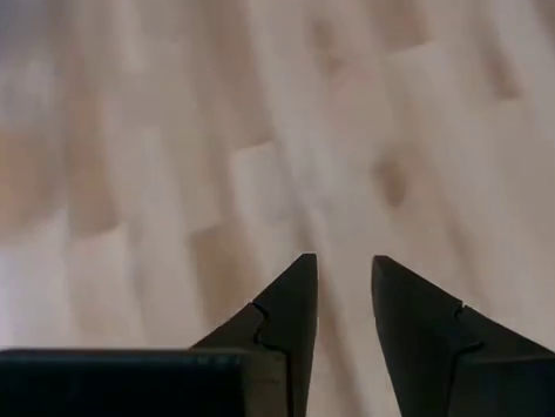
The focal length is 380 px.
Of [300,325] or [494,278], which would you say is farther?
[494,278]

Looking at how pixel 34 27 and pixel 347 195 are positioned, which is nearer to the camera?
pixel 347 195

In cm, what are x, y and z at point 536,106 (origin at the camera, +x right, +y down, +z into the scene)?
(18.8, -7.4, 25.8)

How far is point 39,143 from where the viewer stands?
30.0 centimetres

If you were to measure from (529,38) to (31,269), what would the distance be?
0.401 m

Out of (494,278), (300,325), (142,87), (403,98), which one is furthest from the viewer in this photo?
(142,87)

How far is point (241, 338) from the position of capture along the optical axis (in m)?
0.062

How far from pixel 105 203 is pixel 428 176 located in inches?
9.11

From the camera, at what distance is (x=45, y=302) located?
27.5 cm

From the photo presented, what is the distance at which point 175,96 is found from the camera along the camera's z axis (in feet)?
0.966

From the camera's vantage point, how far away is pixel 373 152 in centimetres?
26.7

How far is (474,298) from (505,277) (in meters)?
0.025

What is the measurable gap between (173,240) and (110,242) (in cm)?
4.5

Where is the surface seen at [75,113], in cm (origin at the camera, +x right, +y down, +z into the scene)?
(-15.2, -7.2, 30.2)

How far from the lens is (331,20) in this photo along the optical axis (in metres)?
0.292

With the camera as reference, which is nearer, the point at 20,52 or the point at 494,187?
the point at 494,187

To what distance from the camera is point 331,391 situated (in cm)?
23.9

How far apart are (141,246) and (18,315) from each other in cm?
9.5

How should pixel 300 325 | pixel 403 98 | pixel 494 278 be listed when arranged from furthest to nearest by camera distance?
pixel 403 98, pixel 494 278, pixel 300 325

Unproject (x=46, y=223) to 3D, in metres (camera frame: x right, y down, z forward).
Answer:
(-0.164, 0.011, 0.287)

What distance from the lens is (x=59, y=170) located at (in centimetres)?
29.4

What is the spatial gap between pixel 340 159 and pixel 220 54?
0.410ft

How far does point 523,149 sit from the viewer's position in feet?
0.832
